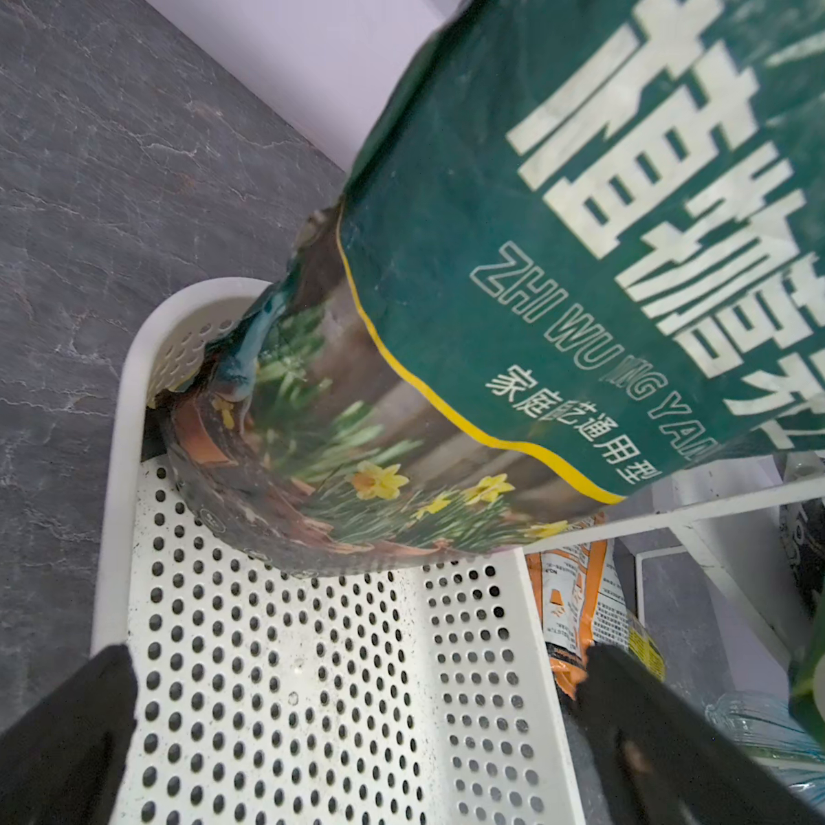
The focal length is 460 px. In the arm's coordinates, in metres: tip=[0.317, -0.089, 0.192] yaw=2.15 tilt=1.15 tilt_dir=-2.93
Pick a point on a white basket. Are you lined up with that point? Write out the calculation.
White basket: at (350, 700)
Where the gripper would land if lowered vertically: (112, 693)
Gap right in the picture ~ 0.135 m
Gap up in the picture ~ -0.001 m
Picture right, in the arm's axes = (cos(yaw), sin(yaw)) = (cos(2.15), sin(2.15)) = (-0.547, 0.837)
Picture up, in the arm's axes = (-sin(yaw), cos(yaw)) = (-0.837, -0.547)
Move = gap right * picture right + gap up * picture up = 0.135 * (-0.547, 0.837) + (-0.001) * (-0.837, -0.547) = (-0.073, 0.114) m
New position = tip + move = (0.317, -0.089) + (-0.073, 0.114) = (0.244, 0.025) m
Distance to move = sqrt((-0.073)**2 + 0.114**2) = 0.135 m
Lined up (within 0.02 m)? 0.135 >= 0.02, so no
